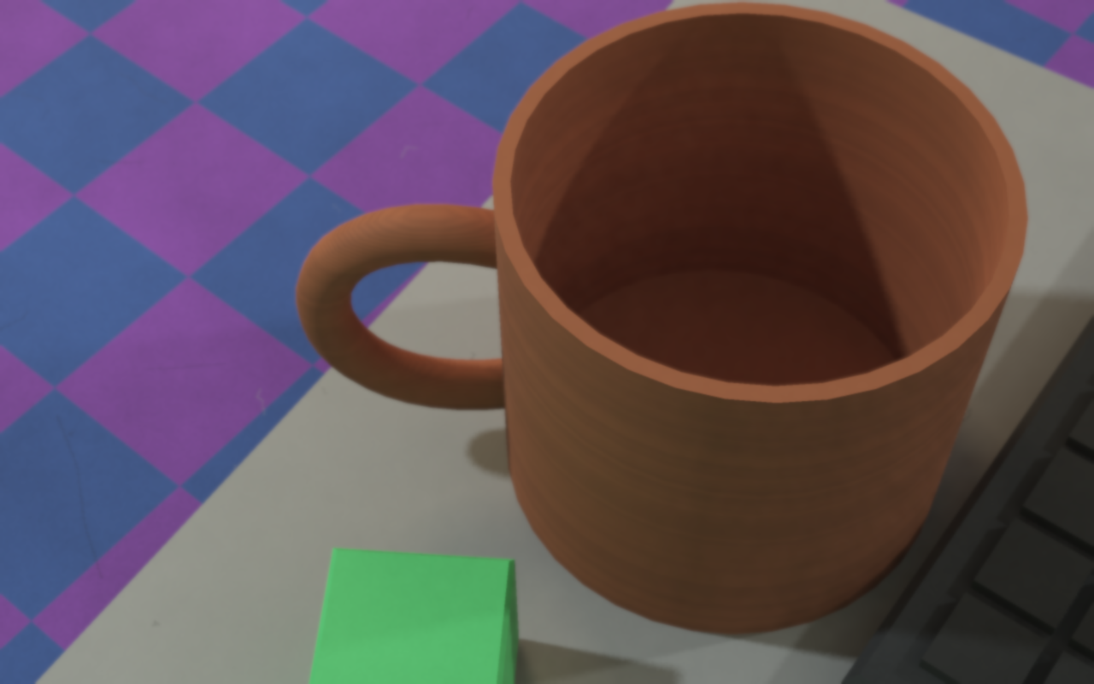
> From the mug at (726, 267), how far is point (880, 22)?
[A] 0.093 meters [B] 0.050 meters
[A] 0.093 meters
> quick q: the mug at (726, 267) under 0.47 meters from the cam?
[A] No [B] Yes
[B] Yes
> Depth of point (881, 44) from the viewer?
[A] 0.279 meters [B] 0.584 meters [C] 2.571 meters [D] 1.226 meters
[A] 0.279 meters
> I'd like to know which is nearer the camera: point (273, 327) or point (880, 22).
[A] point (880, 22) [B] point (273, 327)
[B] point (273, 327)
> Measure the straight-line distance from point (273, 327) to point (968, 263).
[A] 0.037 meters [B] 0.291 meters [C] 0.073 meters [D] 0.146 meters
[D] 0.146 meters
